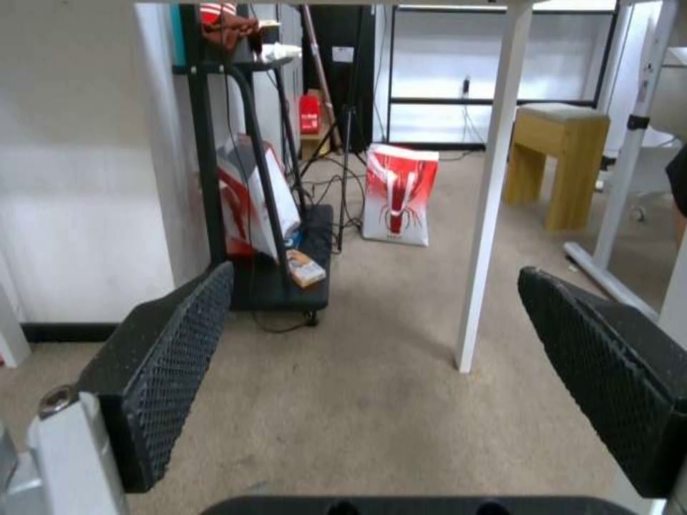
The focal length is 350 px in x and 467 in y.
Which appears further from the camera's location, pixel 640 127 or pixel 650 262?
pixel 650 262

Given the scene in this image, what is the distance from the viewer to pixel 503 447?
2.397ft

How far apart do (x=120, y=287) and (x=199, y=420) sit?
0.39m

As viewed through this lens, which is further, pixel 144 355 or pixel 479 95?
pixel 479 95

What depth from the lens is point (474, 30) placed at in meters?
2.57

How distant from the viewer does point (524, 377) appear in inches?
35.17

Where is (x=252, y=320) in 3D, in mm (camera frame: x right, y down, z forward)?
(-285, 143, 1072)

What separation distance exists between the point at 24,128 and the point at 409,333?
1.04m

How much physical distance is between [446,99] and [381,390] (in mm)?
2115

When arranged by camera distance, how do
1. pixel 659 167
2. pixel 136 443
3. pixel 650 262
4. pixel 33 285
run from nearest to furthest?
pixel 136 443 < pixel 33 285 < pixel 659 167 < pixel 650 262

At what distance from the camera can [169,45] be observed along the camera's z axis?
890mm

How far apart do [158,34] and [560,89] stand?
2.92 metres

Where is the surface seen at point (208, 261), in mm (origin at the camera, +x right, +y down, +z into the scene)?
(-464, 6, 1178)

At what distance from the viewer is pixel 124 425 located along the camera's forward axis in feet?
0.20

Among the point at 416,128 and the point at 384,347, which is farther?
the point at 416,128

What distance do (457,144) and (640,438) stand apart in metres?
2.96

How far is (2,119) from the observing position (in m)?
0.79

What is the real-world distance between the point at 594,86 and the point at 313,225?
260.8 cm

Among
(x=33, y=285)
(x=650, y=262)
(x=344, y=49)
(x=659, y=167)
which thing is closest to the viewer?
(x=33, y=285)

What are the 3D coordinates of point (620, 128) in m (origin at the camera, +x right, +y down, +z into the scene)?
(1.989, -0.710, 2.513)

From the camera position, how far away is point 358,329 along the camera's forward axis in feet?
3.46

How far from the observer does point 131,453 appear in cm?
6.4

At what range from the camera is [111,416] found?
0.06 metres
